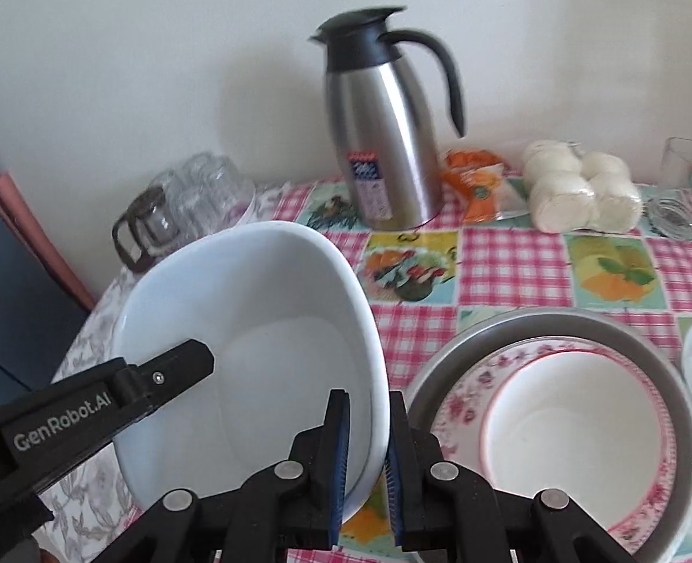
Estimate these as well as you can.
**At what distance from the camera does the floral plate at x=462, y=396 appear, in mm? Leave out the unit.**
236

**Kindly provide the distance between pixel x=361, y=242 and the metal pan at x=530, y=322. I need it in mm. Leave out the unit.**
258

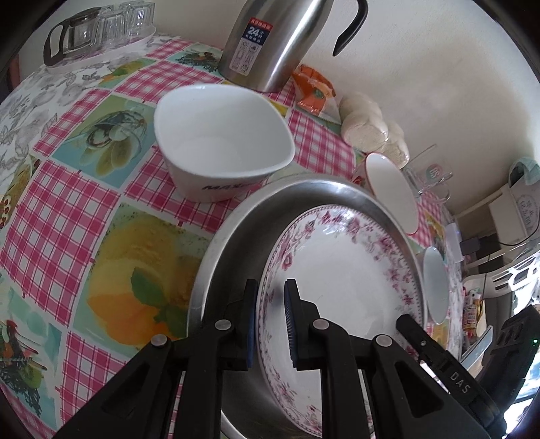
**At what distance from the camera does the white squarish bowl at x=223, y=142 appear, in mm? Leave out the unit.**
204

**Kindly provide the distance between the round metal pan at x=304, y=189 and the pale blue bowl at x=435, y=284. I need it in mm. Leave out the unit.**
280

